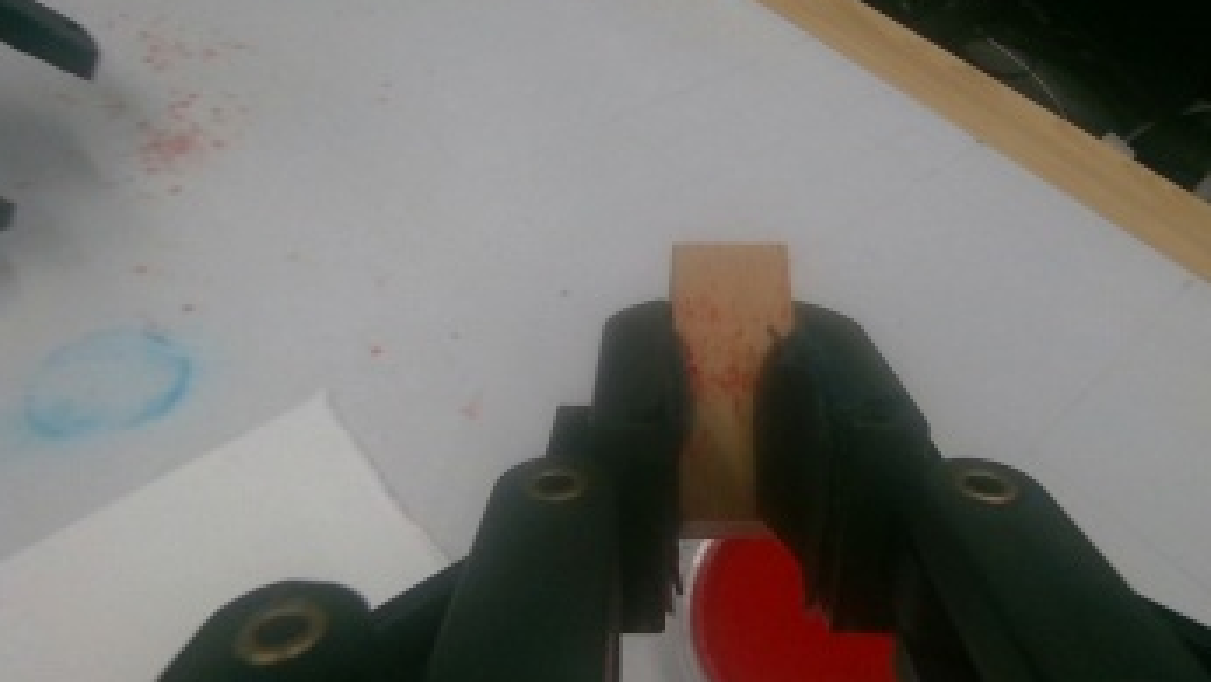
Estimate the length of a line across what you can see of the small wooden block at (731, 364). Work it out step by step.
Real span ≈ 3.7 cm
Endpoints: (731, 246), (731, 533)
Span in the image = 533 - 246 = 287 px
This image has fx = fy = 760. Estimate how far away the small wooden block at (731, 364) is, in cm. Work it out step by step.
Distance from the camera = focal length * real span / span in the image = 760 * 3.7 / 287 = 9.8 cm
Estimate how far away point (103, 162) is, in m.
0.317
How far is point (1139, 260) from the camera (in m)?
0.351
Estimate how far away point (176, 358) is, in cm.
26.1
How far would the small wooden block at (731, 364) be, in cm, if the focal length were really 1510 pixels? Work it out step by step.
Distance from the camera = focal length * real span / span in the image = 1510 * 3.7 / 287 = 19.5 cm
